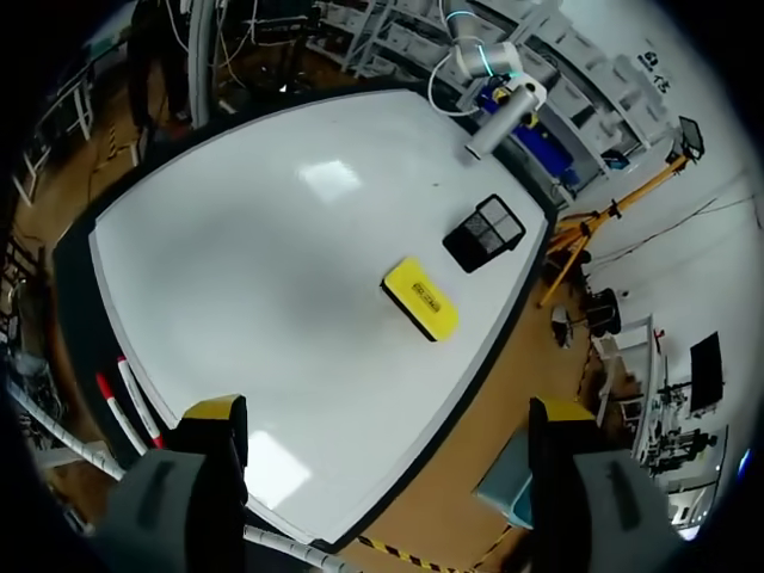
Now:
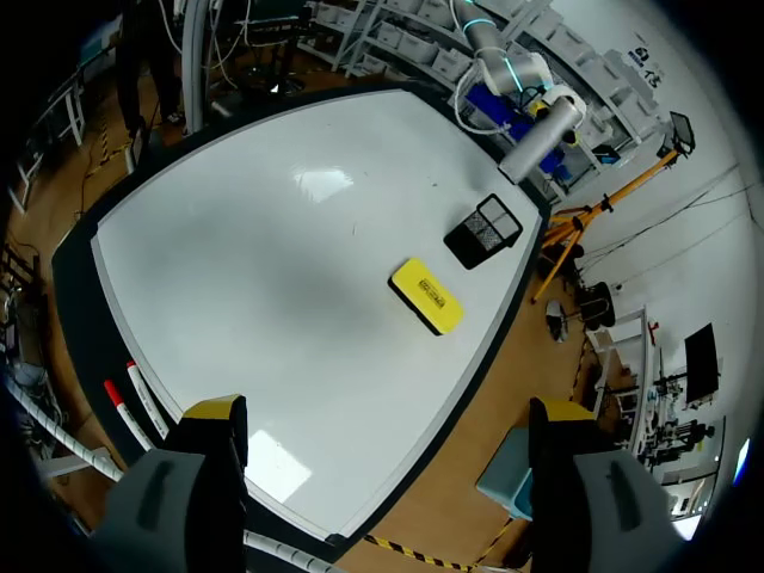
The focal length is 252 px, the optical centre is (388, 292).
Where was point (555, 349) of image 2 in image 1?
[560, 355]
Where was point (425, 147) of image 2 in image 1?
[428, 147]
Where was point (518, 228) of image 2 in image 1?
[521, 230]
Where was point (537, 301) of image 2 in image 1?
[543, 306]
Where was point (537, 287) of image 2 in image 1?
[543, 292]
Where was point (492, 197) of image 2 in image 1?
[493, 198]
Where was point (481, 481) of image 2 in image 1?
[480, 488]
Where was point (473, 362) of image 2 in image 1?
[469, 369]
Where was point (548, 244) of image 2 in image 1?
[555, 249]
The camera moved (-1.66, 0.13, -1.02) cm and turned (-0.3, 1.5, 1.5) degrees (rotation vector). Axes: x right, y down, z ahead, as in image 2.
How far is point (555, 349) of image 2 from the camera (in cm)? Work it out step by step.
Same point in image 1: (560, 355)
Lens distortion: too large to triangulate
Estimated depth ≈ 167.0 cm
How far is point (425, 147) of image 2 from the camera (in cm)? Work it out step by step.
Same point in image 1: (428, 147)
Lens distortion: too large to triangulate
Estimated depth ≈ 50.3 cm
